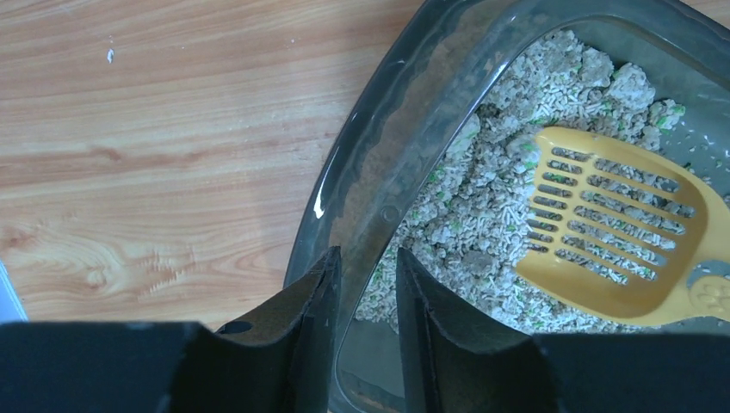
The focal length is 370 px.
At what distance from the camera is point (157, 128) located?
0.795ft

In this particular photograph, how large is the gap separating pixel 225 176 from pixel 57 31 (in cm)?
12.9

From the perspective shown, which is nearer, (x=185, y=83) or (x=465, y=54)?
(x=465, y=54)

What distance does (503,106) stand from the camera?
0.218 metres

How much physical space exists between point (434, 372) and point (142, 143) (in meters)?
0.253

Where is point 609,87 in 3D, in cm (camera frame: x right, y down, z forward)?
(13.6, -7.0, 21.0)

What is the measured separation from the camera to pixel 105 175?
0.829 ft

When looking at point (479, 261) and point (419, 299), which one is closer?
point (419, 299)

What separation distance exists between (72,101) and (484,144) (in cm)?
26.5

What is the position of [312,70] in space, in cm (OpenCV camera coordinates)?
(-3.7, -8.6, 23.0)

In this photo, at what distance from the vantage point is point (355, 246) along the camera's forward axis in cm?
14.2

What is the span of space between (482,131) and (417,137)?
4.39 inches

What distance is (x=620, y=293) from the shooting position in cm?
24.9

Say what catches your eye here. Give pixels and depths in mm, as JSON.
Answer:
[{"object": "litter", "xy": [615, 224], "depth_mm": 254}]

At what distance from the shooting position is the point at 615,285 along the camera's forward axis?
253 millimetres

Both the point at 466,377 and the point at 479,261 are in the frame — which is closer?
the point at 466,377

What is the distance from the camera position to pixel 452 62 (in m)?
0.128

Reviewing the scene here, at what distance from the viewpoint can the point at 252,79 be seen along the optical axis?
232 mm
